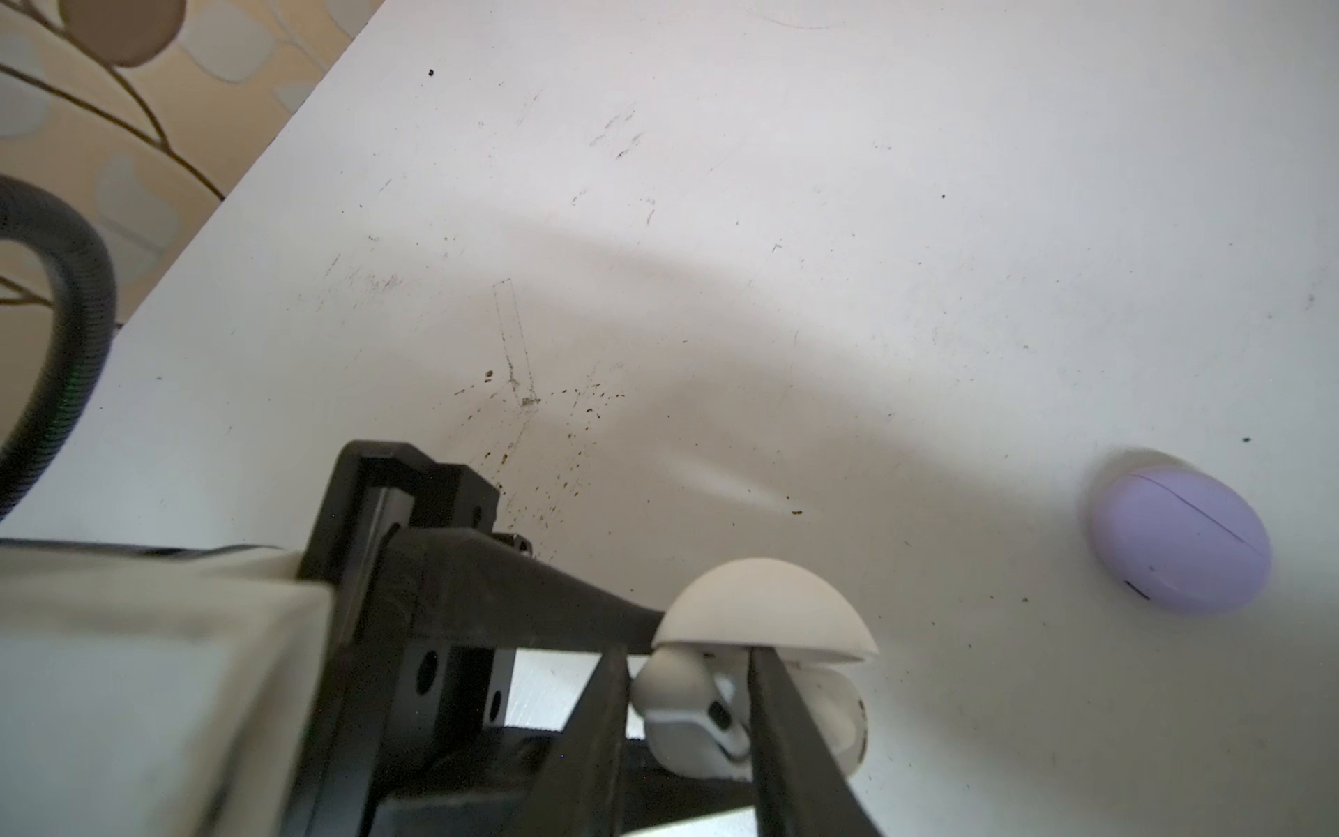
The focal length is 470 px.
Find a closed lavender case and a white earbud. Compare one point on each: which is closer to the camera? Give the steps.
Closed lavender case: pixel (1181, 543), depth ~ 16.9 cm
White earbud: pixel (681, 689), depth ~ 9.3 cm
Comparison: 9.3 < 16.9
Closer to the camera: white earbud
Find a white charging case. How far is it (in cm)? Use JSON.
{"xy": [761, 605], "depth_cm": 9.6}
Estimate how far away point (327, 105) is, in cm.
39.9
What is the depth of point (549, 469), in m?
0.24
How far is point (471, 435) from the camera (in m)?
0.26
